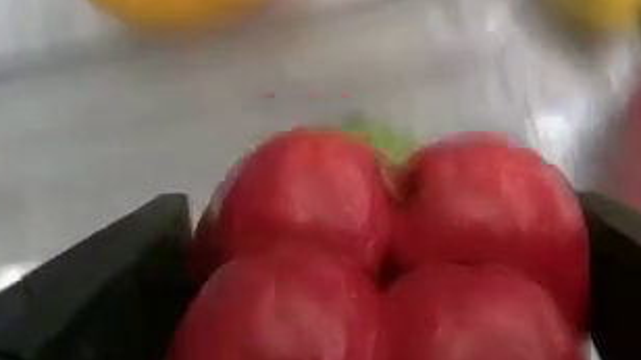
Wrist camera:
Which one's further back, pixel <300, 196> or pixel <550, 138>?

Pixel <550, 138>

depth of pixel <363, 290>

8.0 centimeters

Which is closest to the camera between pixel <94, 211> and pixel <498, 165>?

Pixel <498, 165>

